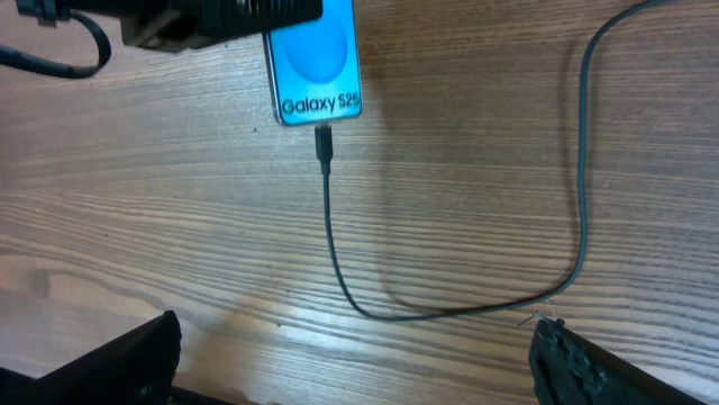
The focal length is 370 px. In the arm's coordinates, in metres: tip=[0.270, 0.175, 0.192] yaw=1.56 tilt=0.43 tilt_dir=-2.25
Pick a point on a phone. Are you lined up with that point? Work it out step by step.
Phone: pixel (310, 48)
Spot straight below the gripper: (445, 205)
Offset right in the picture ≈ -0.081 m
Offset up in the picture ≈ 0.106 m
Picture right, in the arm's axes = (cos(yaw), sin(yaw)) = (cos(1.56), sin(1.56)) = (0.011, 1.000)
Picture up, in the arm's axes = (-sin(yaw), cos(yaw)) = (-1.000, 0.011)
Move = offset right × picture right + offset up × picture up = -0.081 × (0.011, 1.000) + 0.106 × (-1.000, 0.011) = (-0.107, -0.080) m
Goal = tip + move = (0.270, 0.175) + (-0.107, -0.080) = (0.163, 0.095) m
Length of the move = √((-0.107)² + (-0.080)²) = 0.134 m
Lined up (within 0.02 m)? 0.134 ≥ 0.02, so no
